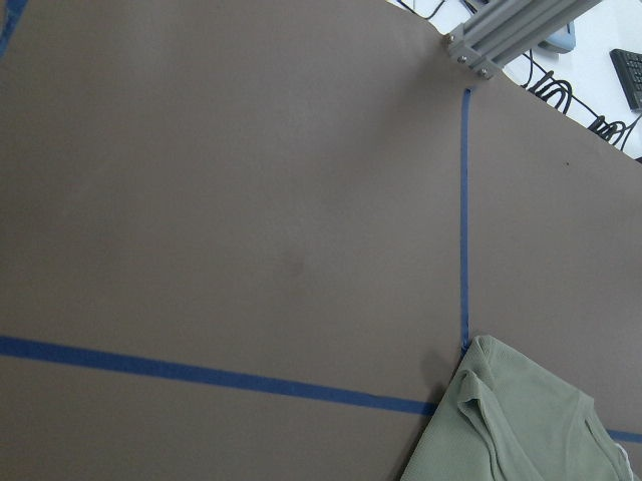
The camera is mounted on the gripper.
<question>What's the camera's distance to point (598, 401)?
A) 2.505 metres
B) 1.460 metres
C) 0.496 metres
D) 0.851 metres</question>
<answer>C</answer>
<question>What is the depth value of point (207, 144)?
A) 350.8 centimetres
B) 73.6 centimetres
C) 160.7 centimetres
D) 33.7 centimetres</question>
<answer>D</answer>
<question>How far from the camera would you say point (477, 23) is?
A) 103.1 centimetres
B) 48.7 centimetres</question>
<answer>B</answer>
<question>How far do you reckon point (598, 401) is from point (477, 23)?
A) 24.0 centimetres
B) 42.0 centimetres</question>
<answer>B</answer>
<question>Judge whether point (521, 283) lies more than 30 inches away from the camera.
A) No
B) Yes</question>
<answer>A</answer>
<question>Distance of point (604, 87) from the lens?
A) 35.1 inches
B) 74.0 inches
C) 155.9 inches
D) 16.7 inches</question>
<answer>A</answer>
